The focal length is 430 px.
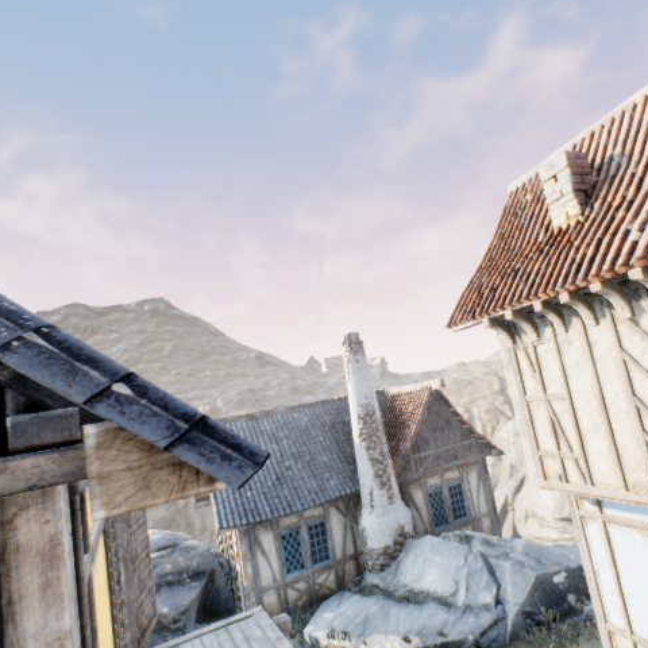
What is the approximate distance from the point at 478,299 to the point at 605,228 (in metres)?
2.35

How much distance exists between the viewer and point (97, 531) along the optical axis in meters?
3.05

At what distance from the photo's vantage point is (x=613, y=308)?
559cm

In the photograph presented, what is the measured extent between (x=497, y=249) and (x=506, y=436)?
40.8m

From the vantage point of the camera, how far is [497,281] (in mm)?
7495

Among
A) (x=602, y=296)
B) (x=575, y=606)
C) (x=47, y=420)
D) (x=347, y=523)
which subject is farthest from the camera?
(x=347, y=523)

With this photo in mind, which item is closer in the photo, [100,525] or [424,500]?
[100,525]

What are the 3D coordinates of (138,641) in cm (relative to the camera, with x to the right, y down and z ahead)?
(-255, 441, 596)

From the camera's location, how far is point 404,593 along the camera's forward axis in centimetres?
1155

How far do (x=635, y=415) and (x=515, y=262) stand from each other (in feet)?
10.2

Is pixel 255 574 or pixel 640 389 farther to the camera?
pixel 255 574

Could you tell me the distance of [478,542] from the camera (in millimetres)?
11788

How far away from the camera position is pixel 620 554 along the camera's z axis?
6.43 metres

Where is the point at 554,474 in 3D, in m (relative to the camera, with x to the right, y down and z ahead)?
(3.71, 2.43, 6.72)

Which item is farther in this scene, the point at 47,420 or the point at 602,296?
the point at 602,296

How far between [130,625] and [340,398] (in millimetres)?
11553

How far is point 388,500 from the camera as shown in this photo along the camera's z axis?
13.2 metres

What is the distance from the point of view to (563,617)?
971 cm

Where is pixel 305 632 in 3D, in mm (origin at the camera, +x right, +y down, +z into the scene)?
(-456, 8142, 11153)

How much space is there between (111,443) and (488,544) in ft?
42.7

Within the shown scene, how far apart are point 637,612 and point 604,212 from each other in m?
6.03

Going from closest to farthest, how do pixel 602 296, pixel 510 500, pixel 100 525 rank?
pixel 100 525 → pixel 602 296 → pixel 510 500

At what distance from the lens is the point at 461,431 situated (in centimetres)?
1545
